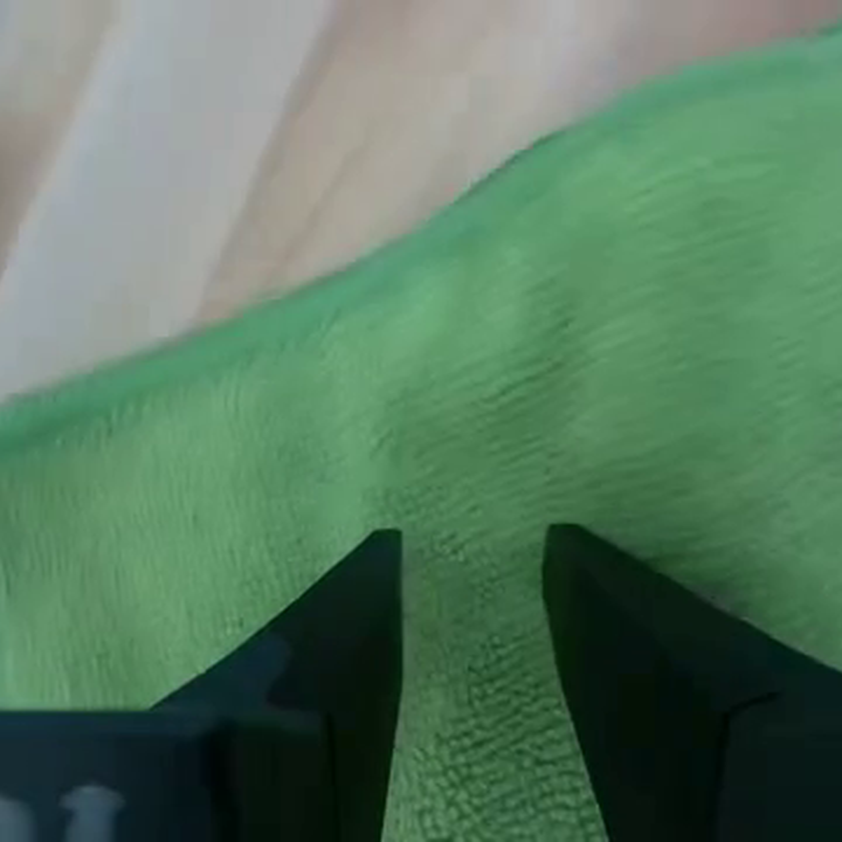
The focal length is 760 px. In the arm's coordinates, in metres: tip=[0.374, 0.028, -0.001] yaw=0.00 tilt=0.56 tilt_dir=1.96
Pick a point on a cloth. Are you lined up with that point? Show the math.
Cloth: pixel (468, 613)
Spot straight below the gripper: (475, 560)
Gap right in the image ≈ -0.001 m
Gap up in the image ≈ -0.008 m
Image right, in the arm's axes = (cos(yaw), sin(yaw)) = (cos(0.00), sin(0.00)) = (1.000, 0.000)
Image up, in the arm's axes = (-sin(yaw), cos(yaw)) = (0.000, 1.000)
Move = gap right × image right + gap up × image up = -0.001 × (1.000, 0.000) + (-0.008) × (0.000, 1.000) = (-0.001, -0.008) m
Target = tip + move = (0.374, 0.028) + (-0.001, -0.008) = (0.373, 0.020) m
Distance to move = √((-0.001)² + (-0.008)²) = 0.008 m
Lined up (within 0.02 m)? 0.008 < 0.02, so yes
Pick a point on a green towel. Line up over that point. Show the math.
Green towel: pixel (468, 686)
Spot straight below the gripper: (475, 560)
Gap right in the image ≈ -0.001 m
Gap up in the image ≈ -0.018 m
Image right, in the arm's axes = (cos(yaw), sin(yaw)) = (cos(0.00), sin(0.00)) = (1.000, 0.000)
Image up, in the arm's axes = (-sin(yaw), cos(yaw)) = (0.000, 1.000)
Move = gap right × image right + gap up × image up = -0.001 × (1.000, 0.000) + (-0.018) × (0.000, 1.000) = (-0.001, -0.018) m
Target = tip + move = (0.374, 0.028) + (-0.001, -0.018) = (0.373, 0.010) m
Distance to move = √((-0.001)² + (-0.018)²) = 0.018 m
Lined up before the move (within 0.02 m)? 0.018 < 0.02, so yes
